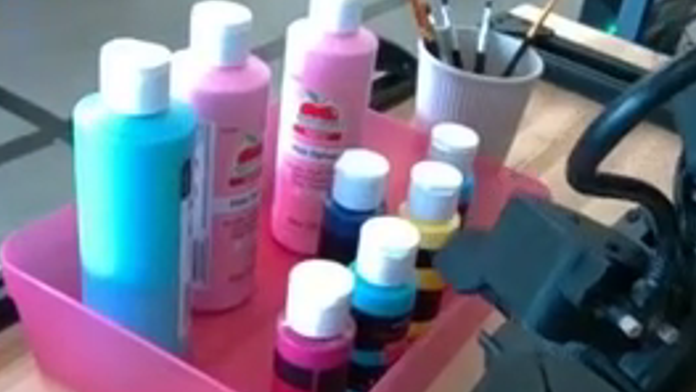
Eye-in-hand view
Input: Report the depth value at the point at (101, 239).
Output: The camera is 0.391 m from the point at (101, 239).
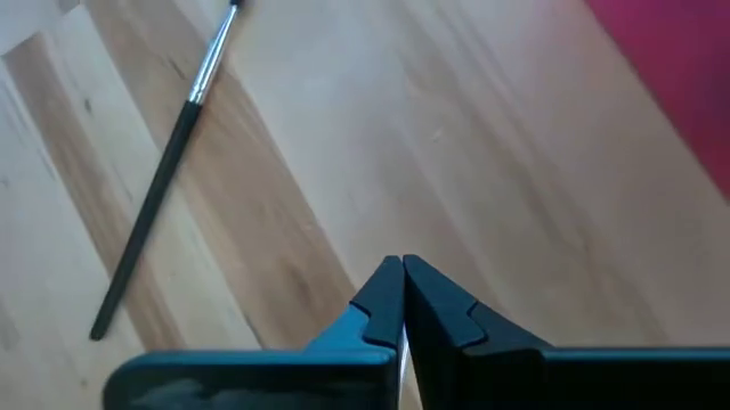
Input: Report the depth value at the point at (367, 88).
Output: The camera is 0.140 m from the point at (367, 88).
